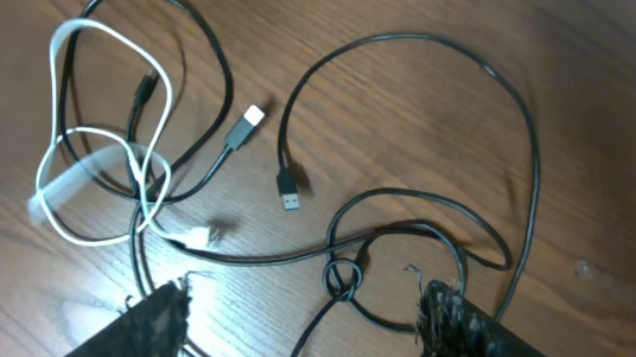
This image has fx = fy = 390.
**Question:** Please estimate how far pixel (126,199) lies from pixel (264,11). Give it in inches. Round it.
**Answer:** 8 in

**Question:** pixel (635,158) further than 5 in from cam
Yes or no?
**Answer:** Yes

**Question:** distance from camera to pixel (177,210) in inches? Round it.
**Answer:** 13 in

